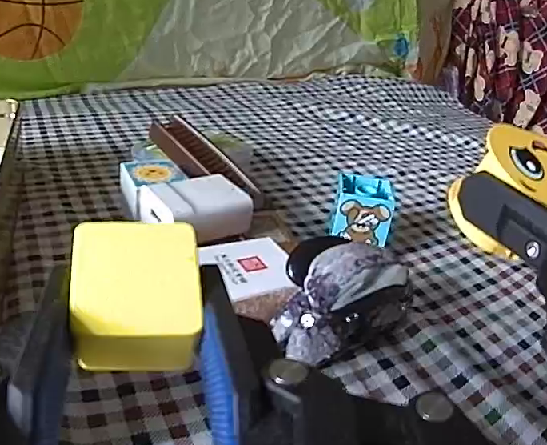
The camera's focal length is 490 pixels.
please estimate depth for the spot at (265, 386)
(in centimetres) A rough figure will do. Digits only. 8
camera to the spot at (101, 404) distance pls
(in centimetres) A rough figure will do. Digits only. 16
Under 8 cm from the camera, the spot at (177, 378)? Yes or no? No.
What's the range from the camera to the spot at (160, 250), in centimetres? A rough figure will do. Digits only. 11
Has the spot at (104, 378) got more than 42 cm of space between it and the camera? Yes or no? No.
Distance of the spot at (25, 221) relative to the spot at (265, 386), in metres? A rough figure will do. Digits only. 0.23
